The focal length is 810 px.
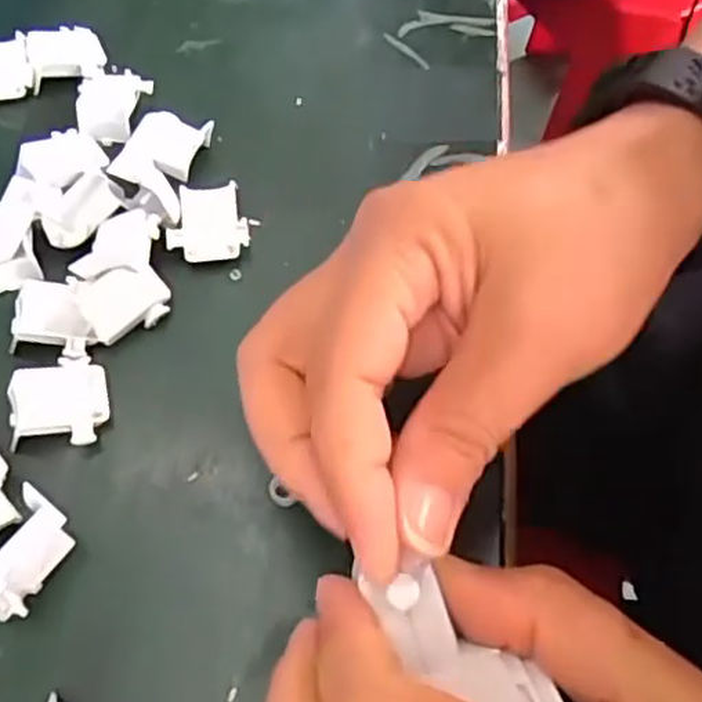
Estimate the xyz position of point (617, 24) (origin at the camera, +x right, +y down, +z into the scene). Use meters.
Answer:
(0.255, -0.320, 0.770)

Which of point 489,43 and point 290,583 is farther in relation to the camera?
point 489,43

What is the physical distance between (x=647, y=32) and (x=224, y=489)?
0.70 meters

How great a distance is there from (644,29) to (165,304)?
26.33 inches

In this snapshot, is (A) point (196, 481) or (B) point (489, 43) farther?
(B) point (489, 43)

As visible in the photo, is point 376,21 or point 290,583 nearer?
point 290,583

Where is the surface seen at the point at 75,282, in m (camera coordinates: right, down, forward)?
(-0.098, -0.025, 0.278)

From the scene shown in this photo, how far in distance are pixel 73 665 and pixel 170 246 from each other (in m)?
0.14

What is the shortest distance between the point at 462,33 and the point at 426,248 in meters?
0.19

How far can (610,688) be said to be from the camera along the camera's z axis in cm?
18.8

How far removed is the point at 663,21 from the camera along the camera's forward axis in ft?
2.52

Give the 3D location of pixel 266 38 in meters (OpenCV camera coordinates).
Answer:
(-0.038, -0.139, 0.339)

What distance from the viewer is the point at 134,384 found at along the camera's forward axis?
27.4cm

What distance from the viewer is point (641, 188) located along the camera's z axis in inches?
8.37

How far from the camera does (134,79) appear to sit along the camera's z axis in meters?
0.32

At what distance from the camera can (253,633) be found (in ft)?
0.81

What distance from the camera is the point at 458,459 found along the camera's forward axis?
197mm

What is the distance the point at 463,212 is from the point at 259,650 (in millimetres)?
139

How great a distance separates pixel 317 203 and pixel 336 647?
0.556 feet

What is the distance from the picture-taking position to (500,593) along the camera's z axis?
0.654ft

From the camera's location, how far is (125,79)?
12.54 inches
